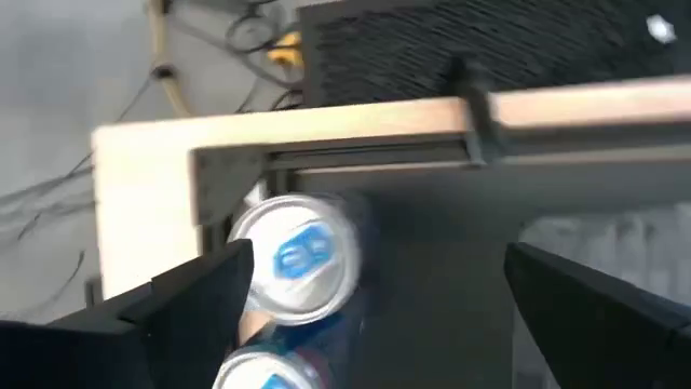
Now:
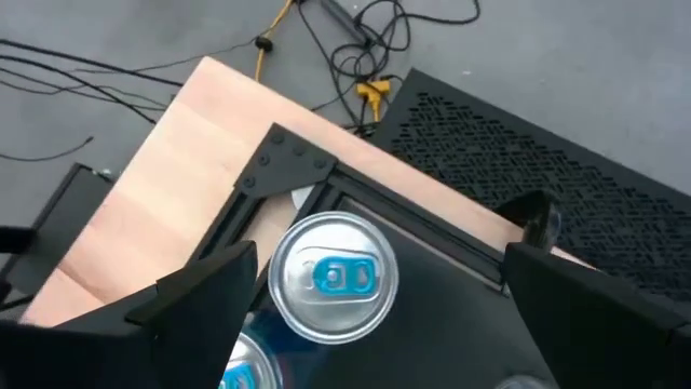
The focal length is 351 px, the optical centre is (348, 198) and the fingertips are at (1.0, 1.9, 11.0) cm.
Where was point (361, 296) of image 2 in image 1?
[325, 259]
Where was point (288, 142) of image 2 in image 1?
[213, 158]
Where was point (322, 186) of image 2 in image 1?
[266, 177]
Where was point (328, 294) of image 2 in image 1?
[300, 275]
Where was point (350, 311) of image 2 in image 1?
[328, 278]
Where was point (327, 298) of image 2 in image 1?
[301, 279]
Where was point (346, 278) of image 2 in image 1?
[304, 254]
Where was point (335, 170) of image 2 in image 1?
[269, 155]
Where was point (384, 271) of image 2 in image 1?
[332, 227]
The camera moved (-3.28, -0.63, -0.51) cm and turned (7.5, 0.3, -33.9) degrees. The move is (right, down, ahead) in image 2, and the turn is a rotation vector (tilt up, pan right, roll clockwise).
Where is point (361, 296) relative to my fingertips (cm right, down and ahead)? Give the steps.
Match in image 1: (325, 259)
Lens distortion: small
Corrected for the turn = (325, 259) rotated by (-7.5, -0.3, 33.9) degrees = (278, 280)
Shift in x = 278 - 361 = -83 px
Pixels from centre = 278 - 348 = -70 px
Depth = (focal length * move right - pixels from centre * move ahead) / shift = (351 * (-3.28) - (-70) * (-0.51)) / (-83) = (-1151.28 - 35.7) / (-83) = -1186.98 / (-83) = 14.3 cm
Right of the camera = (x - centre x) * depth / focal length = (361 - 348) * 14.3 / 351 = 0.5 cm
Down from the camera = (y - centre y) * depth / focal length = (296 - 198) * 14.3 / 351 = 4.0 cm
Offset = (right, down, depth) - fingertips = (0.5, 4.0, 14.3) - (1.0, 1.9, 11.0) = (-0.5, 2.1, 3.3) cm
Between the fingers? no
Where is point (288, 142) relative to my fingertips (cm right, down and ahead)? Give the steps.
Match in image 1: (213, 158)
Lens distortion: small
Corrected for the turn = (213, 158) rotated by (-7.5, -0.3, 33.9) degrees = (245, 134)
Shift in x = 245 - 288 = -43 px
Pixels from centre = 245 - 348 = -103 px
Depth = (focal length * move right - pixels from centre * move ahead) / shift = (351 * (-3.28) - (-103) * (-0.51)) / (-43) = (-1151.28 - 52.53) / (-43) = -1203.81 / (-43) = 28.0 cm
Right of the camera = (x - centre x) * depth / focal length = (288 - 348) * 28.0 / 351 = -4.8 cm
Down from the camera = (y - centre y) * depth / focal length = (142 - 198) * 28.0 / 351 = -4.5 cm
Offset = (right, down, depth) - fingertips = (-4.8, -4.5, 28.0) - (1.0, 1.9, 11.0) = (-5.8, -6.4, 17.0) cm
Between the fingers? no
